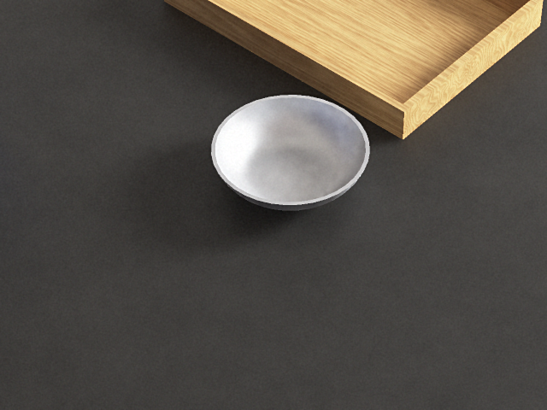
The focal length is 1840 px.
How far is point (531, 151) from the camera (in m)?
1.414
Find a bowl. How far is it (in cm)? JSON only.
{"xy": [290, 152], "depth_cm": 141.1}
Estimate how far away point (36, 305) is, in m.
1.311
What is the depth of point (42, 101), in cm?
146.1
